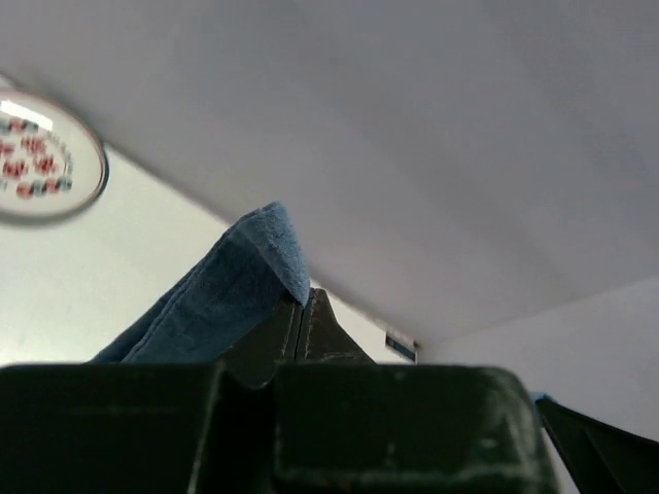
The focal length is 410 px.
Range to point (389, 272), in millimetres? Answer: Its depth is about 798 millimetres.
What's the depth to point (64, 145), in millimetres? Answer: About 577 millimetres from the camera.
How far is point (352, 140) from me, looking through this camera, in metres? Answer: Estimated at 0.579 metres.
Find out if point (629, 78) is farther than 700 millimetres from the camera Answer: No.
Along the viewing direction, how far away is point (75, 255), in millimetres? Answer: It's 535 millimetres away.
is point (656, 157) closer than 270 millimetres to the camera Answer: No.
